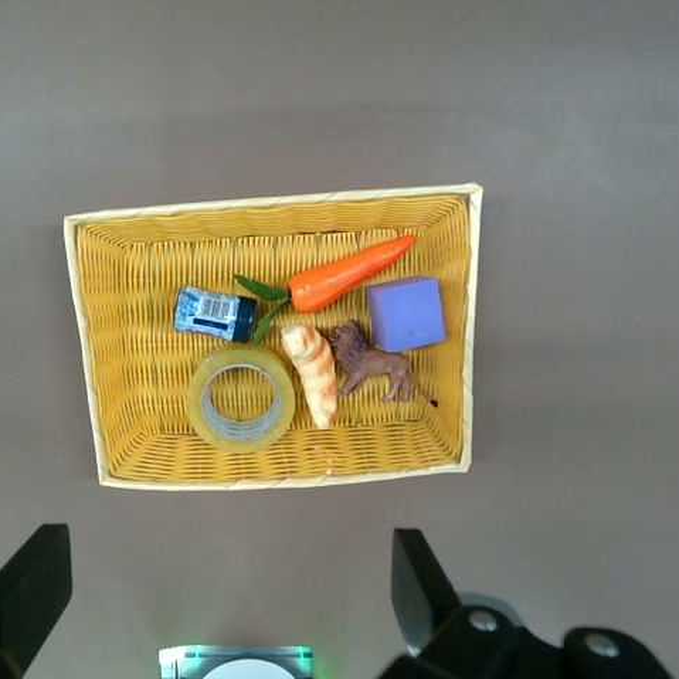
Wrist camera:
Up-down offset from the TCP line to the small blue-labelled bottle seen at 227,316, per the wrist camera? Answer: 3.9 centimetres up
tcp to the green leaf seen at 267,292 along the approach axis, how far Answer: 40.6 centimetres
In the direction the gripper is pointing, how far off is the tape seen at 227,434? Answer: 40.4 centimetres
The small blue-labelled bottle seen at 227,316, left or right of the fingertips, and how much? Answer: 3.0 centimetres left
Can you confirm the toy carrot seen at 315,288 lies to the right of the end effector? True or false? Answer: true
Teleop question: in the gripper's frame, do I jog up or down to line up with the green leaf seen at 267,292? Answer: up
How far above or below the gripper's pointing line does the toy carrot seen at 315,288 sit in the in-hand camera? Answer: 6.7 centimetres up
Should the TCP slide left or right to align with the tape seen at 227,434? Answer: left
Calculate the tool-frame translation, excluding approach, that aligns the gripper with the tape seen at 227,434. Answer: 3.3 centimetres left; 8.5 centimetres down
